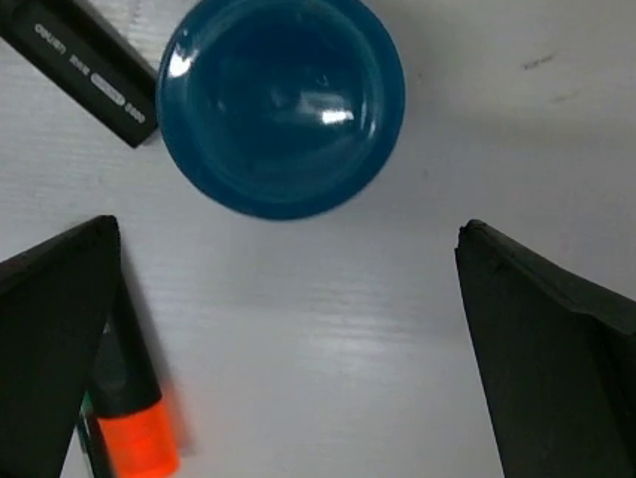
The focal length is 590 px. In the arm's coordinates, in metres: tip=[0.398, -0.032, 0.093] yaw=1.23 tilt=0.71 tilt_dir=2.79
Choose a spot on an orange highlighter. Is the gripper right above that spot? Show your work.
Orange highlighter: at (135, 423)
Going straight down, the gripper lands at: (287, 223)
Offset right in the picture ≈ -0.062 m
Offset up in the picture ≈ -0.096 m
Picture right, in the arm's axes = (cos(yaw), sin(yaw)) = (cos(1.23), sin(1.23)) = (0.334, 0.942)
Picture up, in the arm's axes = (-sin(yaw), cos(yaw)) = (-0.942, 0.334)
Move = offset right · picture right + offset up · picture up = -0.062 · (0.334, 0.942) + (-0.096) · (-0.942, 0.334) = (0.070, -0.090) m
New position = tip + move = (0.398, -0.032) + (0.070, -0.090) = (0.468, -0.122) m
Length of the move = √(0.070² + (-0.090)²) = 0.114 m
Lined up (within 0.02 m)? 0.114 ≥ 0.02, so no
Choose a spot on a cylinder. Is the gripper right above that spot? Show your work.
Cylinder: at (281, 94)
Going straight down, the gripper lands at: (287, 223)
Offset right in the picture ≈ -0.001 m
Offset up in the picture ≈ 0.035 m
Picture right, in the arm's axes = (cos(yaw), sin(yaw)) = (cos(1.23), sin(1.23)) = (0.334, 0.942)
Picture up, in the arm's axes = (-sin(yaw), cos(yaw)) = (-0.942, 0.334)
Move = offset right · picture right + offset up · picture up = -0.001 · (0.334, 0.942) + 0.035 · (-0.942, 0.334) = (-0.033, 0.011) m
New position = tip + move = (0.398, -0.032) + (-0.033, 0.011) = (0.365, -0.021) m
Length of the move = √((-0.033)² + 0.011²) = 0.035 m
Lined up (within 0.02 m)? 0.035 ≥ 0.02, so no
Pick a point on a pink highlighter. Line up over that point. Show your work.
Pink highlighter: at (27, 18)
Going straight down, the gripper lands at: (287, 223)
Offset right in the picture ≈ -0.089 m
Offset up in the picture ≈ 0.057 m
Picture right, in the arm's axes = (cos(yaw), sin(yaw)) = (cos(1.23), sin(1.23)) = (0.334, 0.942)
Picture up, in the arm's axes = (-sin(yaw), cos(yaw)) = (-0.942, 0.334)
Move = offset right · picture right + offset up · picture up = -0.089 · (0.334, 0.942) + 0.057 · (-0.942, 0.334) = (-0.083, -0.065) m
New position = tip + move = (0.398, -0.032) + (-0.083, -0.065) = (0.315, -0.097) m
Length of the move = √((-0.083)² + (-0.065)²) = 0.105 m
Lined up to begin with (within 0.02 m)? 0.105 ≥ 0.02, so no
